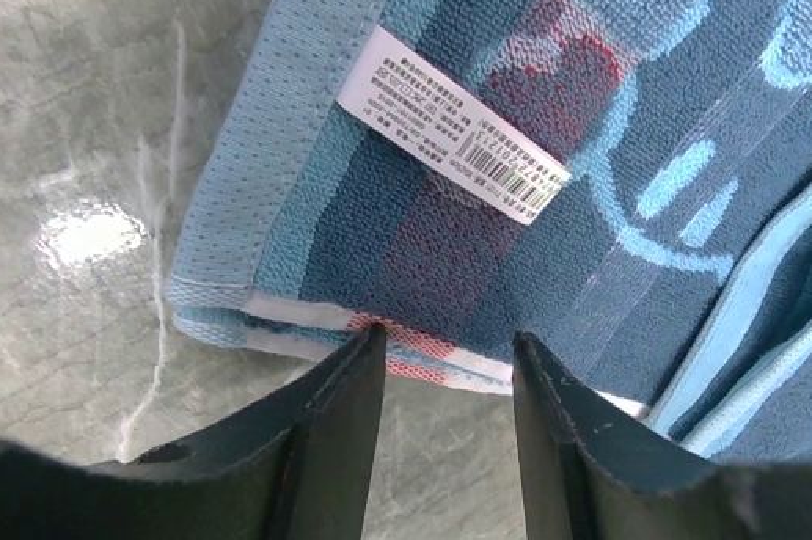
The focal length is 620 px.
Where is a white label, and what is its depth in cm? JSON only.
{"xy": [395, 91], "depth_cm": 11.9}
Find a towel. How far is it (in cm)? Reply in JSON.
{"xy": [746, 266], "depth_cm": 18.0}
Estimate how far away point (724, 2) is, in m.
0.134
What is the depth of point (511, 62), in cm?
12.5
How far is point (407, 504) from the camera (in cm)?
19.0
